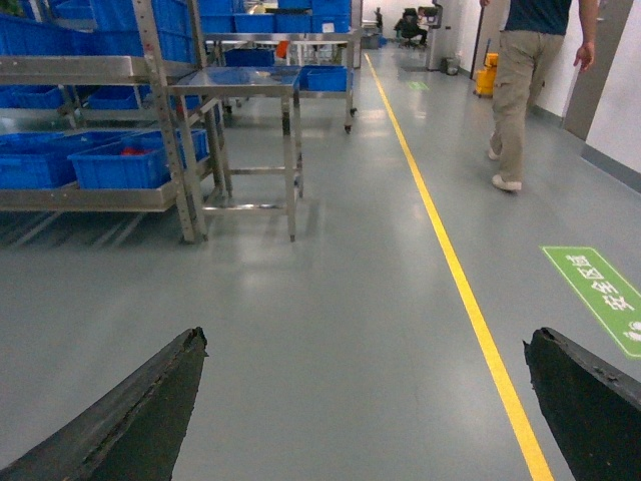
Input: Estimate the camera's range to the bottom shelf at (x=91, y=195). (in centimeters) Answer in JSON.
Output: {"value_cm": 180.4}
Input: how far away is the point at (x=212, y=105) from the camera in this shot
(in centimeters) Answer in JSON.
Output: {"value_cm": 220.6}
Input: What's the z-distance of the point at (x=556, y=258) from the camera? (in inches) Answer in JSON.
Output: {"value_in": 77.6}
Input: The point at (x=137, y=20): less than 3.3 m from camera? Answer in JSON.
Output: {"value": true}
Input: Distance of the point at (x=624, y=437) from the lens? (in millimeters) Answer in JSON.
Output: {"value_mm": 73}
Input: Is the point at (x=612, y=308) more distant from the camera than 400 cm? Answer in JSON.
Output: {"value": false}
